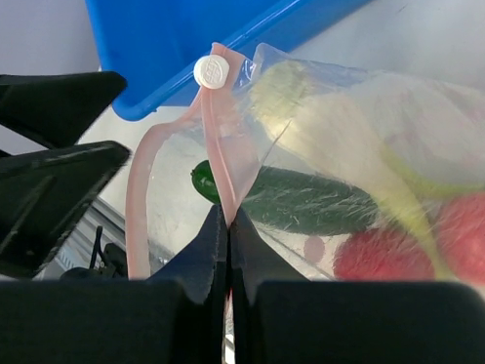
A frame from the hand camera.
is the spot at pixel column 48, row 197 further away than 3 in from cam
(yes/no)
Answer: yes
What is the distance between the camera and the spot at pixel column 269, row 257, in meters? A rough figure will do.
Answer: 0.09
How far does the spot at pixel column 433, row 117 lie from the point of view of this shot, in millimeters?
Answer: 375
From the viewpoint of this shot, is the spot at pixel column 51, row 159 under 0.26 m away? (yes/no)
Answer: yes
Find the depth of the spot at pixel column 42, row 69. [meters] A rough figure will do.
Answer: 0.63
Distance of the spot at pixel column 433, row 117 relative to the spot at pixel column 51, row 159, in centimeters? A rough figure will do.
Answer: 35
